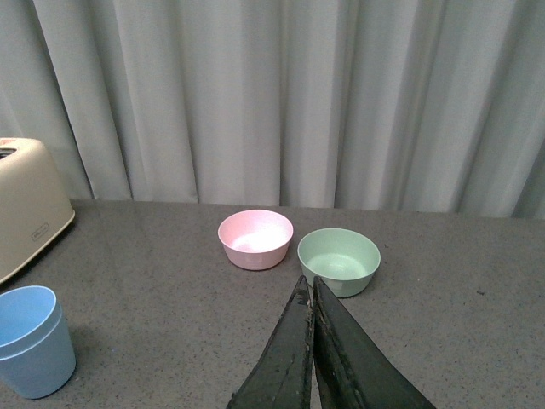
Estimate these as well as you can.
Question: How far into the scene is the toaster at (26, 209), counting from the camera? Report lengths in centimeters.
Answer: approx. 52.7cm

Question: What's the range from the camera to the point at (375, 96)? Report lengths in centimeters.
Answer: approx. 61.0cm

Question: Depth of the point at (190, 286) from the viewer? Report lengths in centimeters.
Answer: approx. 50.1cm

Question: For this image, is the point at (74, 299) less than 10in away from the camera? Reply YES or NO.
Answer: NO

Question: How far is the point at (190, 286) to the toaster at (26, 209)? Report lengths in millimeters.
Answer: approx. 289mm

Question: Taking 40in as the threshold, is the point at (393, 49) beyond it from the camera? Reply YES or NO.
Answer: NO

